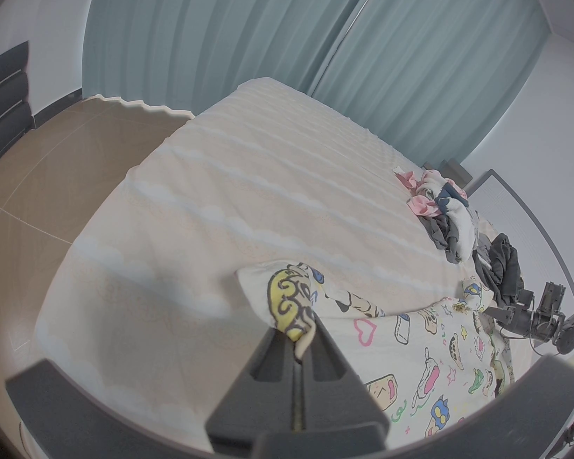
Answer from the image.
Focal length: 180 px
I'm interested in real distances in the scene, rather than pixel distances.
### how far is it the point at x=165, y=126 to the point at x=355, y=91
The real-world distance between the point at x=165, y=126 and the point at x=355, y=91 is approximately 48.0 inches.

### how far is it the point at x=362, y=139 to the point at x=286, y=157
The real-world distance between the point at x=362, y=139 and the point at x=286, y=157 is approximately 21.7 inches.

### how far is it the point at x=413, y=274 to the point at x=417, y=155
The real-world distance between the point at x=413, y=274 and the point at x=417, y=155 is approximately 63.3 inches.

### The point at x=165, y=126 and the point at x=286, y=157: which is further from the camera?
Comparing the point at x=286, y=157 and the point at x=165, y=126, the more distant object is the point at x=165, y=126.

